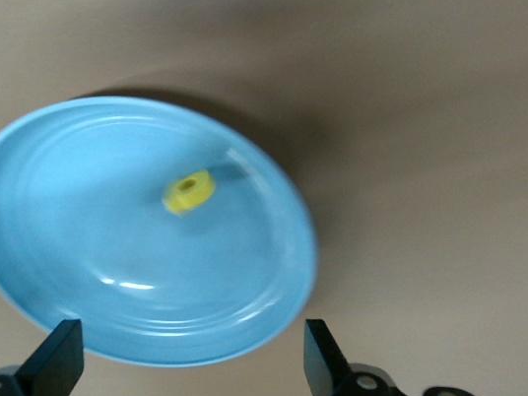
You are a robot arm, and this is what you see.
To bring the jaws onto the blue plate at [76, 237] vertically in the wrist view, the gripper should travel 2.1 cm up.
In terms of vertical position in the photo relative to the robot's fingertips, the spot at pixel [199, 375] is further down.
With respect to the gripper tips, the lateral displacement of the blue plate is 8.0 cm to the left.
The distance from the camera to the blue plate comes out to 24.0 cm.
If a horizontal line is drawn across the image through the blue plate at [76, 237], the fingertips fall below it.
